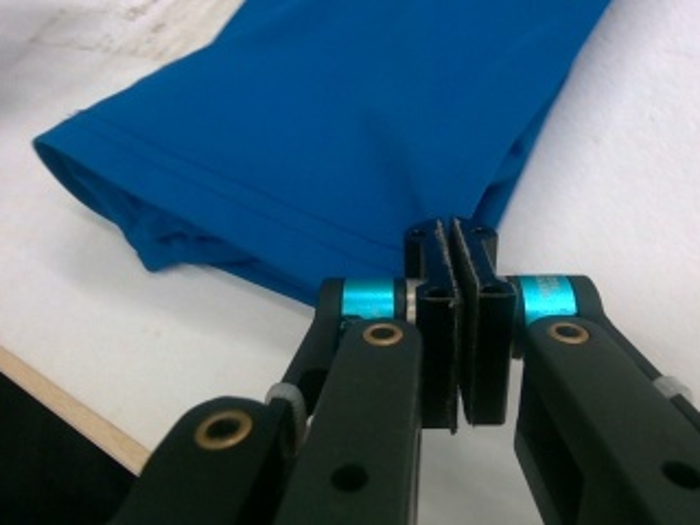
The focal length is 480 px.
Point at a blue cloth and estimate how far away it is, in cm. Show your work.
Pixel: (342, 125)
Endpoints: (38, 150), (528, 150)
Apparent size = 528 - 38 = 490 px
Physical size ≈ 15.5 cm
Depth = focal length × physical size / apparent size = 480 × 15.5 / 490 = 15.2 cm
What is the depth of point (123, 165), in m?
0.141
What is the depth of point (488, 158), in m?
0.140
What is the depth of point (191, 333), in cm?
14.7
